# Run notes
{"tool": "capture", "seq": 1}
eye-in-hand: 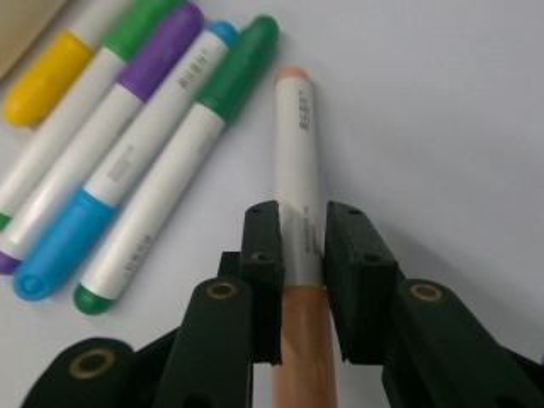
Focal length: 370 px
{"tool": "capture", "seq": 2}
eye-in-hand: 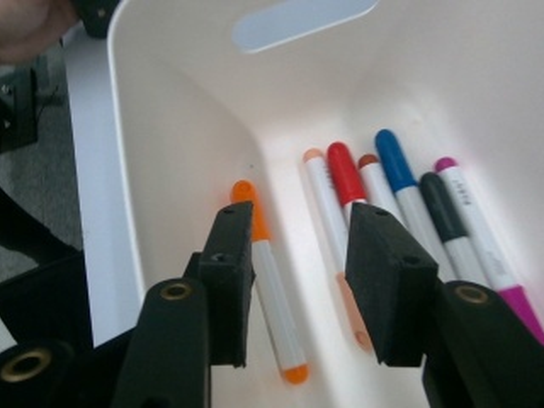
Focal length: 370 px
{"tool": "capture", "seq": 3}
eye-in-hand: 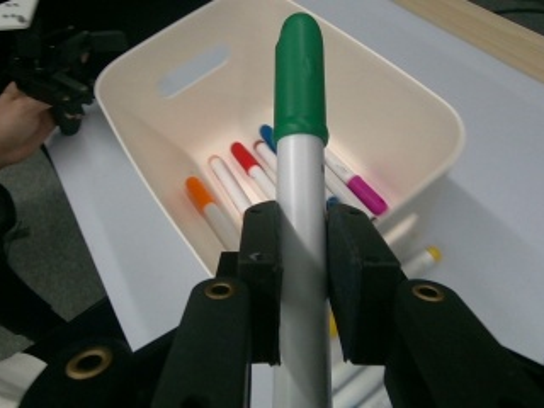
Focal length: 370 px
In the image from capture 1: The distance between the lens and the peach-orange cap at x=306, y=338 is 87 millimetres.
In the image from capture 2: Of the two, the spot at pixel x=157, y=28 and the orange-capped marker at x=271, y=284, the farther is the orange-capped marker at x=271, y=284.
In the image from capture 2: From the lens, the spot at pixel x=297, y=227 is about 257 millimetres away.
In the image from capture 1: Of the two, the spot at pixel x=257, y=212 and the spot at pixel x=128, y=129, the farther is the spot at pixel x=128, y=129.
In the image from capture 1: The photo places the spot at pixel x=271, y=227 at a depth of 89 millimetres.
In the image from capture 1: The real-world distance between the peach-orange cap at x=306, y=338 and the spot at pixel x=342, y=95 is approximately 105 millimetres.
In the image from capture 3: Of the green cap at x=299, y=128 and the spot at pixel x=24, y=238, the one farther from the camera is the spot at pixel x=24, y=238.
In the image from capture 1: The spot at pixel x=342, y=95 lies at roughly 155 millimetres from the camera.
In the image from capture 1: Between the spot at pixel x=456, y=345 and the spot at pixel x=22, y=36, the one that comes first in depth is the spot at pixel x=456, y=345.
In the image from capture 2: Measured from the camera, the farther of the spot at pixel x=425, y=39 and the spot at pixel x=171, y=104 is the spot at pixel x=425, y=39.
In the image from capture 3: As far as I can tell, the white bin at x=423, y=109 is 251 millimetres from the camera.
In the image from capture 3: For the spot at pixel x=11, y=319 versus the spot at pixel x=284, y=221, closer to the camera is the spot at pixel x=284, y=221.
